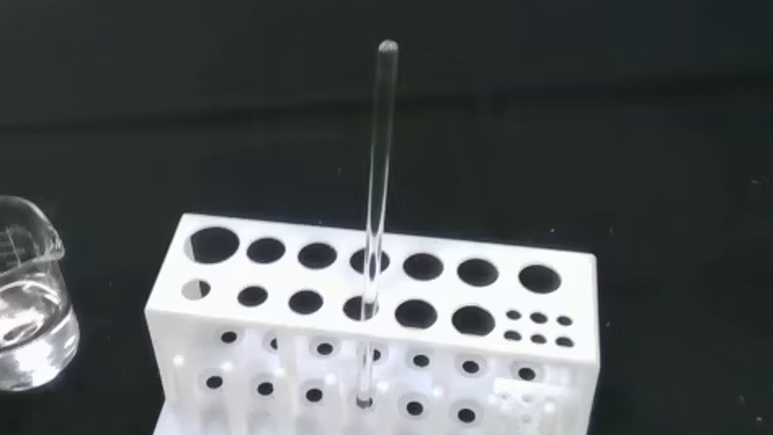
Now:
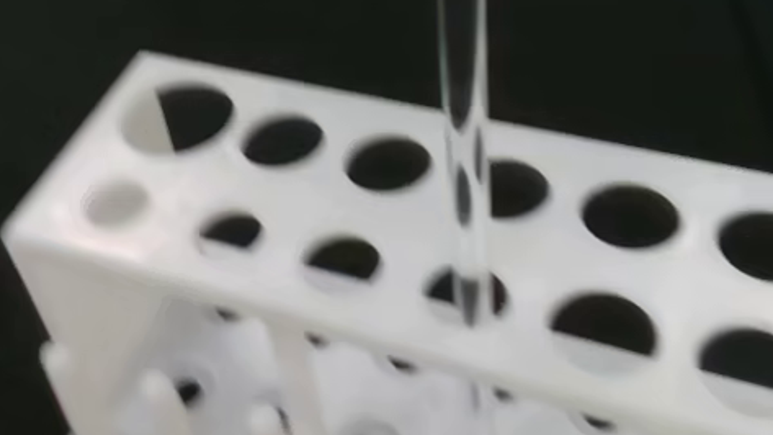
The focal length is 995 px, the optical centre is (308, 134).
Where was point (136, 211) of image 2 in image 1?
[206, 292]
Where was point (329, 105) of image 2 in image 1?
[285, 230]
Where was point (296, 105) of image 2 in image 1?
[269, 232]
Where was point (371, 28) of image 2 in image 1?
[271, 168]
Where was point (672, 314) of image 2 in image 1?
[442, 304]
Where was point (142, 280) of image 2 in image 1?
[219, 321]
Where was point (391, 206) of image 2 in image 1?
[323, 275]
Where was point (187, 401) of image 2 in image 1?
[217, 387]
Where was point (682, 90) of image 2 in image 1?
[445, 190]
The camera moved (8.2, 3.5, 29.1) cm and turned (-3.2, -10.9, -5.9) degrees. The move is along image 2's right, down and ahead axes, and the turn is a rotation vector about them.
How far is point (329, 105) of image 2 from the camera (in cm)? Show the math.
Match in image 1: (285, 230)
Lens distortion: small
With the camera's turn undone = (285, 230) rotated by (3.2, 10.9, 5.9) degrees = (468, 182)
Disparity in x = 468 - 329 = 139 px
Pixels from centre = 468 - 308 = 160 px
Depth = (focal length * move right - pixels from centre * move ahead) / disparity = (995 * 8.2 - 160 * 29.1) / 139 = (8159 - 4656) / 139 = 3503 / 139 = 25.2 cm
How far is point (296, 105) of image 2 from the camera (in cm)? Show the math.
Match in image 1: (269, 232)
Lens distortion: small
With the camera's turn undone = (269, 232) rotated by (3.2, 10.9, 5.9) degrees = (452, 182)
Disparity in x = 452 - 296 = 156 px
Pixels from centre = 452 - 308 = 144 px
Depth = (focal length * move right - pixels from centre * move ahead) / disparity = (995 * 8.2 - 144 * 29.1) / 156 = (8159 - 4190.4) / 156 = 3968.6 / 156 = 25.4 cm
